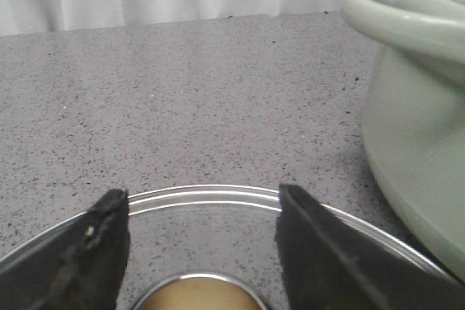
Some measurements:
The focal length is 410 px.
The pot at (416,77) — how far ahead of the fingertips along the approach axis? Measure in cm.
6.1 centimetres
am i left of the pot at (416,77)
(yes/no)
yes
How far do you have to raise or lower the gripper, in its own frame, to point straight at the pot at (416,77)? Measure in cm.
up by 3.0 centimetres
